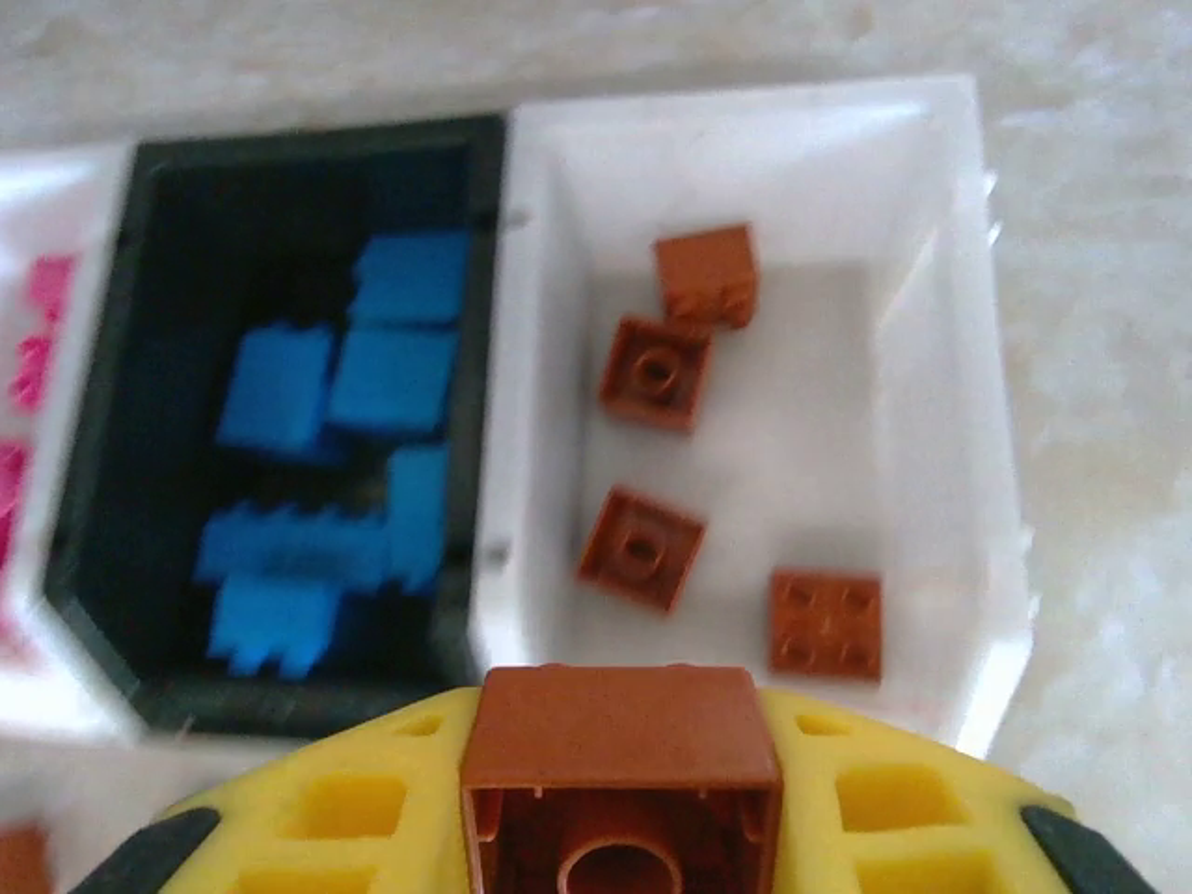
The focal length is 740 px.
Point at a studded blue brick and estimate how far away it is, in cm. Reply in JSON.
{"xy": [412, 278], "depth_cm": 24.5}
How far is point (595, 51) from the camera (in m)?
0.297
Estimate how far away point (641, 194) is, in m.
0.219
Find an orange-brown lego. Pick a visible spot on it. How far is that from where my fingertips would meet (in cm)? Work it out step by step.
Where the fingertips would meet: at (601, 731), depth ~ 9.3 cm
Orange-brown lego: at (626, 781), depth ~ 6.6 cm
Ahead = object depth - fingertip depth = 6.6 - 9.3 = -2.7 cm
Right of the fingertips ~ 0.2 cm
Down from the fingertips ~ -0.6 cm
Straight-line distance = sqrt(ahead**2 + right**2 + down**2) = sqrt((-2.7)**2 + 0.2**2 + (-0.6)**2) = 2.8 cm
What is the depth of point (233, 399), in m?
0.245
